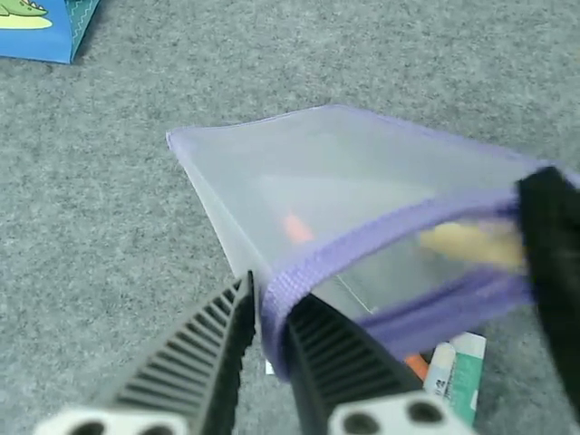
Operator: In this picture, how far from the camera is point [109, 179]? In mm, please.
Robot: 297 millimeters
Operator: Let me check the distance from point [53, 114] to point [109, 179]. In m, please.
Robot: 0.073 meters
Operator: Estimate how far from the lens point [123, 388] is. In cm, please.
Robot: 8.2 centimeters
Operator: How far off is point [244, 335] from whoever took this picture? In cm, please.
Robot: 11.1 centimeters
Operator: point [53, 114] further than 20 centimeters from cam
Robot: Yep
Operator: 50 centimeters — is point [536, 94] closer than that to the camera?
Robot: Yep
